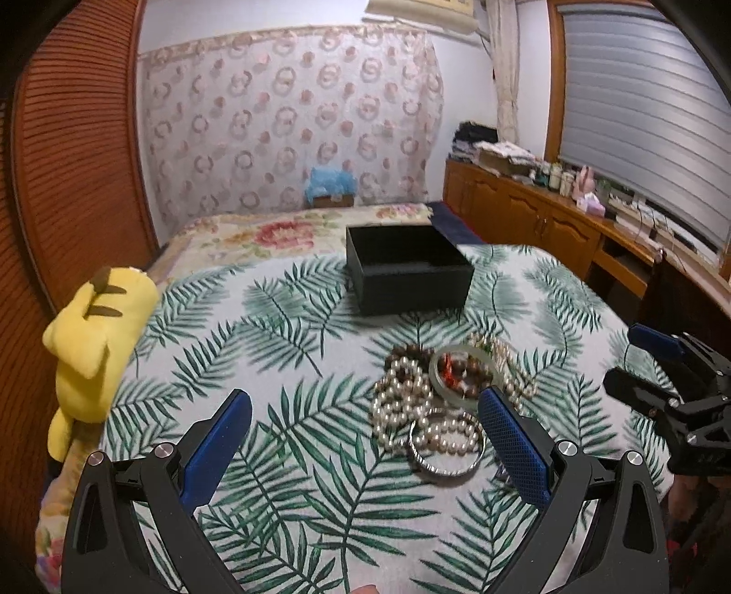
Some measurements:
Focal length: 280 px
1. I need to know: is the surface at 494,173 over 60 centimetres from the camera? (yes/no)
yes
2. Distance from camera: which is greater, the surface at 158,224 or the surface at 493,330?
the surface at 158,224
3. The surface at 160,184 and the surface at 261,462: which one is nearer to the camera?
the surface at 261,462
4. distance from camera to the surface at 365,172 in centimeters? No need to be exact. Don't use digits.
two hundred centimetres
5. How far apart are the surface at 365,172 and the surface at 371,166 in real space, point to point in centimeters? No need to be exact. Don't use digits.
six centimetres
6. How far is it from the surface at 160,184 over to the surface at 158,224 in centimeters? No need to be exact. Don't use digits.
thirty-three centimetres
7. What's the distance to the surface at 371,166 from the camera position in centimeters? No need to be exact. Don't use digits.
one hundred ninety-eight centimetres
